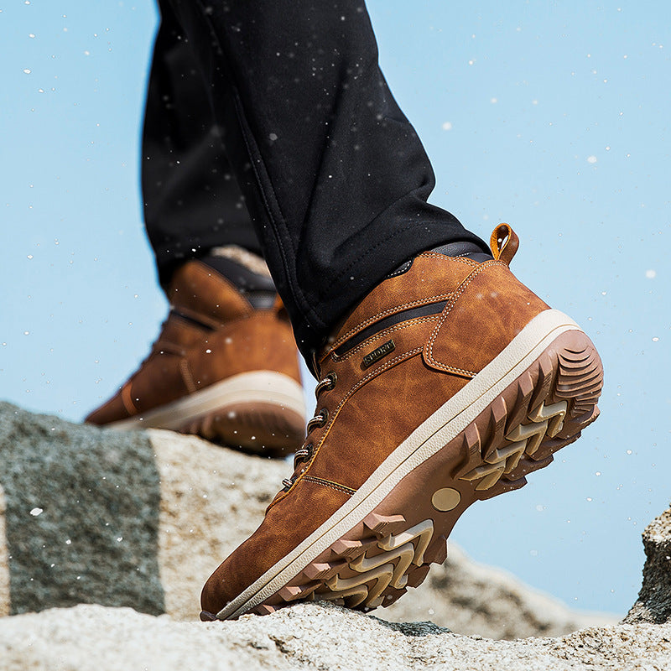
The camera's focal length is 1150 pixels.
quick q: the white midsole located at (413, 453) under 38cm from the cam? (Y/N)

N

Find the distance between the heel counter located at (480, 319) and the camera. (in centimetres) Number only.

69.8

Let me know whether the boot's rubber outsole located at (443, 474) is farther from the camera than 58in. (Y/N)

N

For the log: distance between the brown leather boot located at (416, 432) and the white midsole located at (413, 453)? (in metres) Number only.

0.013

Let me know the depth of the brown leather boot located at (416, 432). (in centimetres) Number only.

68.9

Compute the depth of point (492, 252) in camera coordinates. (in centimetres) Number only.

74.8

